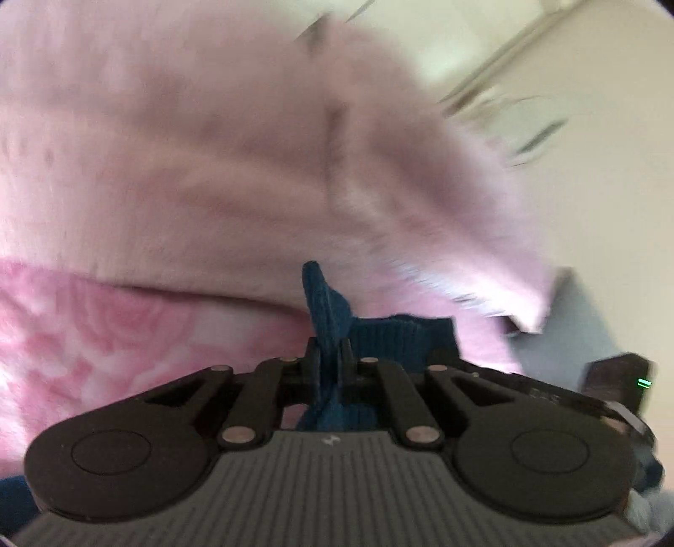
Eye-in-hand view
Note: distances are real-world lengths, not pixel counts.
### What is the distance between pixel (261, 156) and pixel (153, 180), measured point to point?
The distance is about 75 millimeters.

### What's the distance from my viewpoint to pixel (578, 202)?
Estimated at 1052 millimeters.

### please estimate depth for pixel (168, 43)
Approximately 149 millimeters.

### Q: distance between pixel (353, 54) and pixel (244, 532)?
Looks like 406 millimeters.

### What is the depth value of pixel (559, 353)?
It's 660 millimeters away.

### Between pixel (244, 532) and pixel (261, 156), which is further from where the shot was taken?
Pixel (261, 156) is further.

